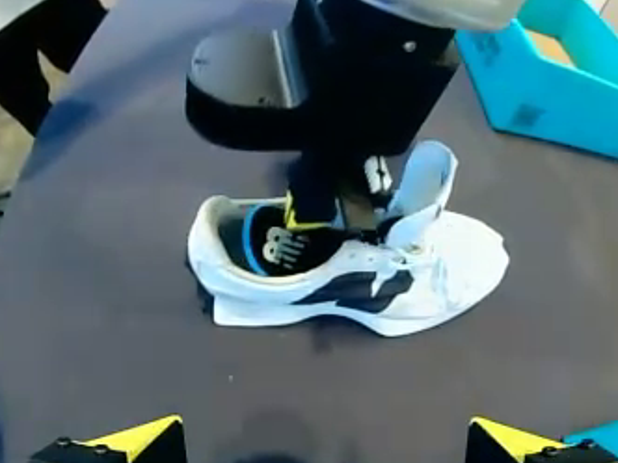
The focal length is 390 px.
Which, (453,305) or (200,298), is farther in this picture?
(200,298)

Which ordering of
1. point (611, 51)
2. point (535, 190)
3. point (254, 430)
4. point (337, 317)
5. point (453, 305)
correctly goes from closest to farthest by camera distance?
point (254, 430) → point (453, 305) → point (337, 317) → point (535, 190) → point (611, 51)

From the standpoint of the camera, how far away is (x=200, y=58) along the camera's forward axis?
0.167 m

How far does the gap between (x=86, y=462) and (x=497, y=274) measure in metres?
0.355

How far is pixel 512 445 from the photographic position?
0.272 ft

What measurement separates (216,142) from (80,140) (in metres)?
0.388

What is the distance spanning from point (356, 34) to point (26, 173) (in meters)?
0.483

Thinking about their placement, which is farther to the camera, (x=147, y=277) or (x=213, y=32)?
(x=213, y=32)

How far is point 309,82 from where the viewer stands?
15.8 centimetres

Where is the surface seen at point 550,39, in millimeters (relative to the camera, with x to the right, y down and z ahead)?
(518, -446, 675)

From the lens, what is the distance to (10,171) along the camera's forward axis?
1.363 metres

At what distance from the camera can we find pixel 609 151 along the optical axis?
49.9cm

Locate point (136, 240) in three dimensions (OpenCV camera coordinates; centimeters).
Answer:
(-17.9, 0.6, 38.2)

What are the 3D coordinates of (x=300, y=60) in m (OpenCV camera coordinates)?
(-0.004, -0.079, 0.168)

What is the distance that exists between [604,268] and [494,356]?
0.741 feet

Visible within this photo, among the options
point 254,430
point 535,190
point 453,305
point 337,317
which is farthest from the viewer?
point 535,190

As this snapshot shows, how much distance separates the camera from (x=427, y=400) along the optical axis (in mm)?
321

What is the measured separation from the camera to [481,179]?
0.452 m

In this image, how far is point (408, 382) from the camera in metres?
0.329

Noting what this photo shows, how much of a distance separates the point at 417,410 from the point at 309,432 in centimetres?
10.0

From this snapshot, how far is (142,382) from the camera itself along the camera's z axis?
313 millimetres

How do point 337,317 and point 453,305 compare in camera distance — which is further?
point 337,317

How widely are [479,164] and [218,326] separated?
1.202 ft
